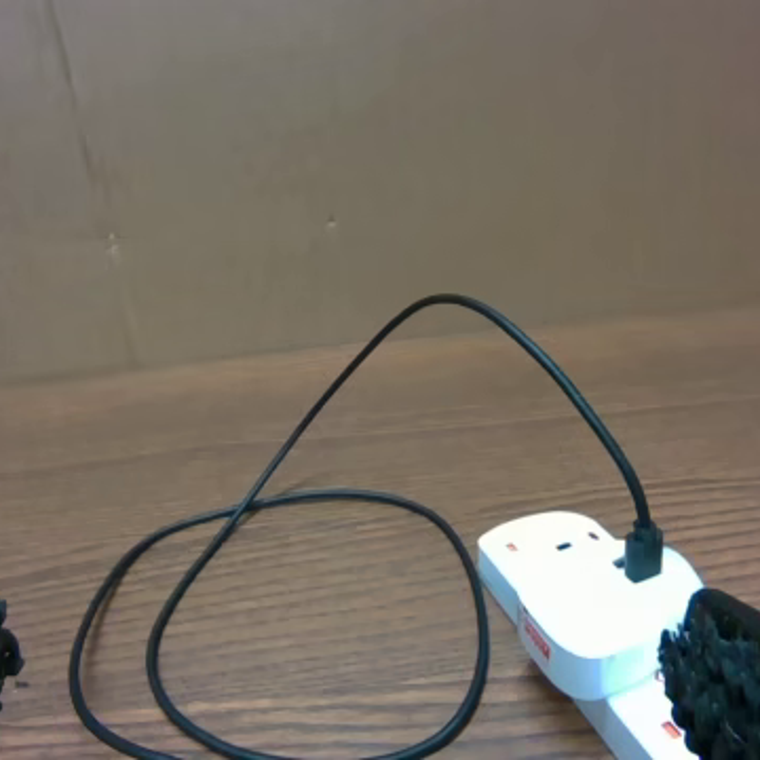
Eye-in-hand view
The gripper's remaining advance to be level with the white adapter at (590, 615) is 135 millimetres.
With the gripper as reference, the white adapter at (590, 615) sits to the right.
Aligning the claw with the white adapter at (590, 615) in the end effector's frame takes 94 millimetres right and 126 millimetres down.
